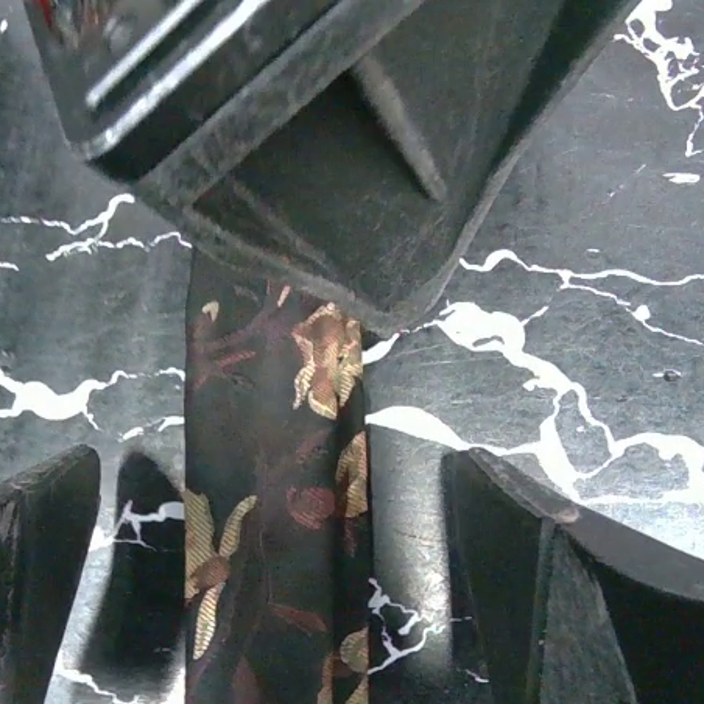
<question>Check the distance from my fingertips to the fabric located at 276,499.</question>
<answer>0.011 meters</answer>
